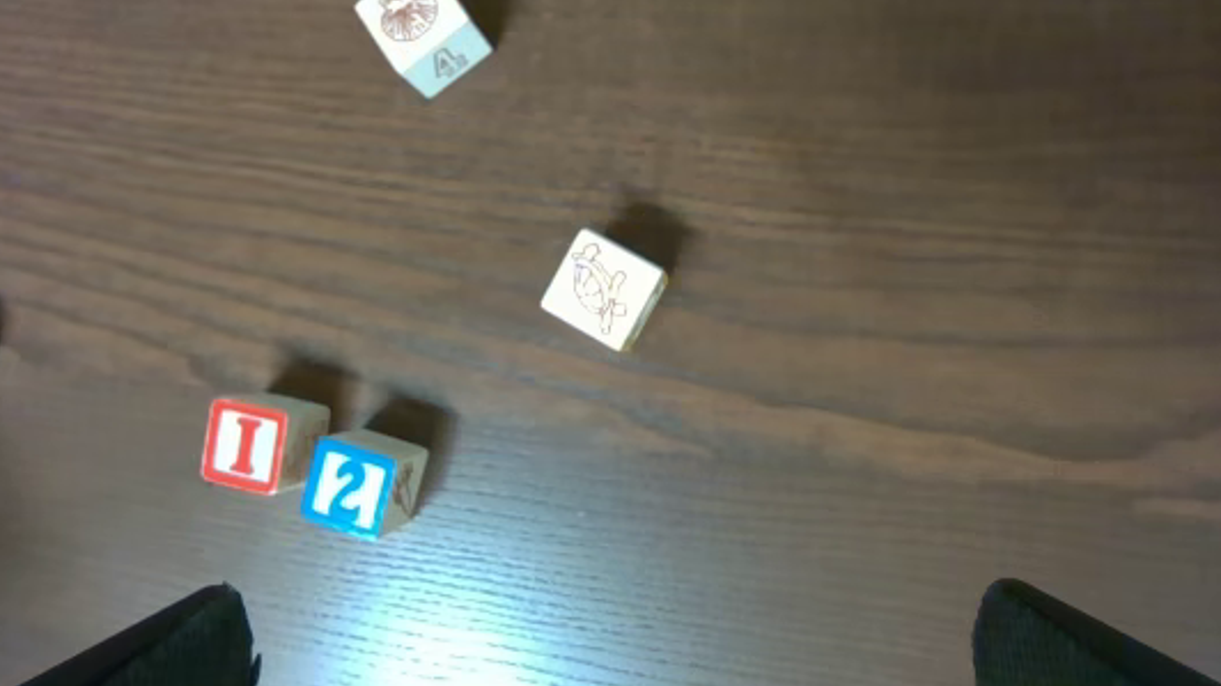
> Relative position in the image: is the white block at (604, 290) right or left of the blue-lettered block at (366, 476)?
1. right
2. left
1.
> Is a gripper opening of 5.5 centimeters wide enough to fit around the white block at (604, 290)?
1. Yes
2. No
1.
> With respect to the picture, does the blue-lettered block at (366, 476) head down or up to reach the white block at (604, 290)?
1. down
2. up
2.
